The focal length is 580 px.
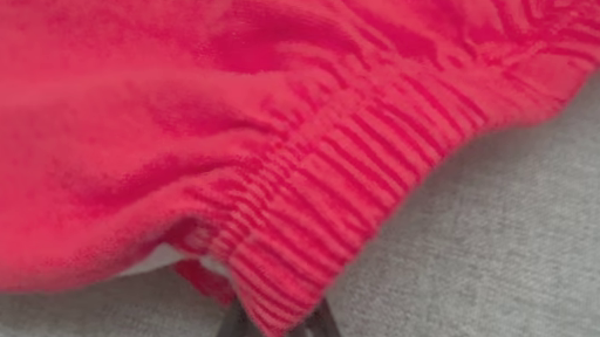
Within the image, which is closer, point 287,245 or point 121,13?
point 287,245

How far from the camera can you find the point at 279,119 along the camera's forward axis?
4.31 inches

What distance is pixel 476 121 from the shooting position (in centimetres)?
10.8

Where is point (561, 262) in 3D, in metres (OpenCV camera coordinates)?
(0.048, 0.018, 0.107)

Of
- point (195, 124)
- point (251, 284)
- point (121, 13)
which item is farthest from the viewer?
point (121, 13)

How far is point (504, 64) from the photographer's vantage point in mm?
123

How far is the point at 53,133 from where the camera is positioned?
11.4 centimetres

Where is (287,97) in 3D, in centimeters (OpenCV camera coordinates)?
(-0.2, -1.3, 11.2)

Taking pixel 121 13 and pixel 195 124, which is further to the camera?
pixel 121 13

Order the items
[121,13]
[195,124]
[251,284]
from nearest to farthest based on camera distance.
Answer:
[251,284] < [195,124] < [121,13]

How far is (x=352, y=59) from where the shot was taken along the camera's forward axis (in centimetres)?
12.1

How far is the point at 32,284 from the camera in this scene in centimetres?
10.5

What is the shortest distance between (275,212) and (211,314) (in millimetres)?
24

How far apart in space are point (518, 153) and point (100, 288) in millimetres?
90

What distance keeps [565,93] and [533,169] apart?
0.62 inches

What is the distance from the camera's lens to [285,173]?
10.1 centimetres

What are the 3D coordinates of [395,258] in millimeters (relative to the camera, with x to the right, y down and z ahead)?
(18, 17, 110)

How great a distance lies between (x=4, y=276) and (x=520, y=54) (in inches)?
4.40

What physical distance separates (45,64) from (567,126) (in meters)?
0.115

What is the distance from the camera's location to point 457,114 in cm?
10.8

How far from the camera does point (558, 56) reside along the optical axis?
0.401ft

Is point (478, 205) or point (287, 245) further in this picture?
point (478, 205)

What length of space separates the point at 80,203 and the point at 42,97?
0.025 m
